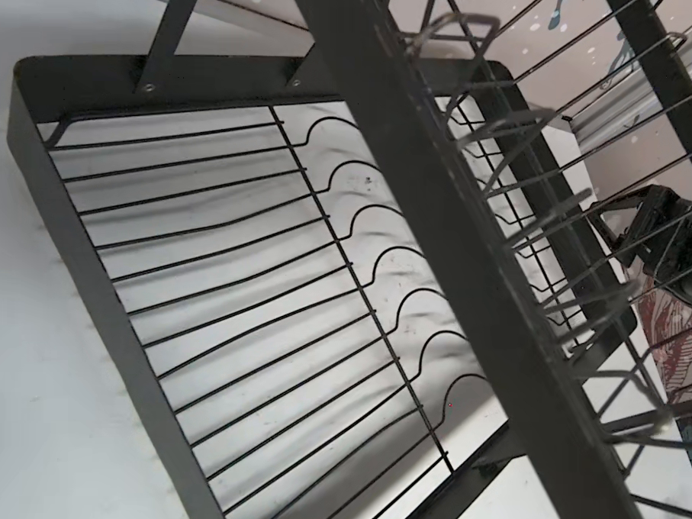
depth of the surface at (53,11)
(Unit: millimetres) 363 mm
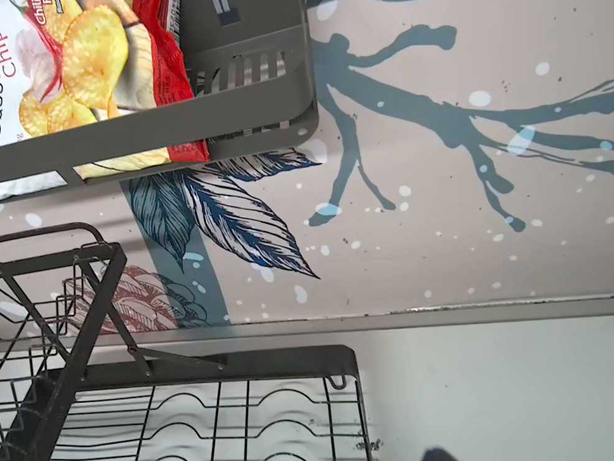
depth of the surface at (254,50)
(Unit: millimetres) 358 mm
